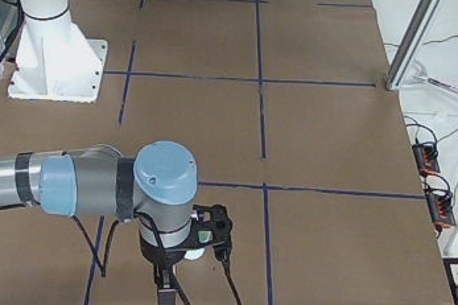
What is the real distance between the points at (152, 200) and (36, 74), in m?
1.013
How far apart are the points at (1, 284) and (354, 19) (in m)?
1.380
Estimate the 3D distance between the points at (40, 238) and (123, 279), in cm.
22.8
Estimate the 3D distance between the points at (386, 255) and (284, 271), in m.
0.244
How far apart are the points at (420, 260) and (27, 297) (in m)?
0.891
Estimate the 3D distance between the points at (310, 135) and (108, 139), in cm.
55.6
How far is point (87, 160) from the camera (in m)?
0.606
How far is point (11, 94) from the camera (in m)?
1.419
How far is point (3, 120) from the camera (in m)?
1.367
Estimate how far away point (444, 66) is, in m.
1.663
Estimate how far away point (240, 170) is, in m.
1.267
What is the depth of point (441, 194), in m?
1.297
